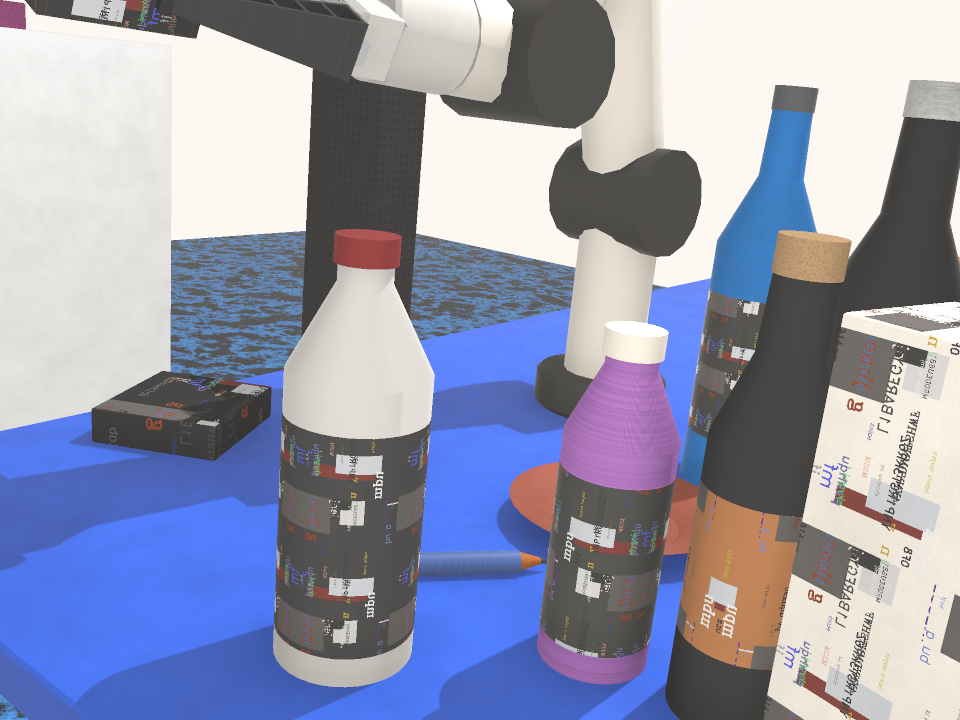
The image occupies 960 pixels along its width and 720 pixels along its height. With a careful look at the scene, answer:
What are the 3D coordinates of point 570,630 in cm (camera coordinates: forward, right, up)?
(47.3, 4.5, -13.4)

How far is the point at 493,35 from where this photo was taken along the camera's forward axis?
63.9cm

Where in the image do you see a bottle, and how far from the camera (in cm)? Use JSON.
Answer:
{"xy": [352, 476], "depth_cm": 42.4}

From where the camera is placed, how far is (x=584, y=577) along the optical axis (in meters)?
0.463

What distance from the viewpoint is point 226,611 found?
50.7cm

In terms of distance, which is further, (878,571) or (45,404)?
(45,404)

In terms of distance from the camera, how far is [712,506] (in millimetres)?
426

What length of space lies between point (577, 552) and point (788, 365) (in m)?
0.136

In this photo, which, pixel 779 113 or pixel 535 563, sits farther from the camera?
pixel 779 113

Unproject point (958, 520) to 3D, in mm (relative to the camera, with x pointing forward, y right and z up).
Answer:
(298, 149, -50)

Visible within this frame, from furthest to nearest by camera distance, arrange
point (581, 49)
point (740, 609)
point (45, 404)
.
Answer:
point (45, 404), point (581, 49), point (740, 609)

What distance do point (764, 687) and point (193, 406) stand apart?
470mm

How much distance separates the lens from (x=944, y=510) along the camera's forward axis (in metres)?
0.301

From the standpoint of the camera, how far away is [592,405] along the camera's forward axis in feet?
1.490

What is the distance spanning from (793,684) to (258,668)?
249 millimetres

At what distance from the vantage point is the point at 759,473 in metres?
0.407

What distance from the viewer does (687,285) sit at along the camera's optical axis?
1.590 meters

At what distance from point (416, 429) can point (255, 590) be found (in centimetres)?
16.6
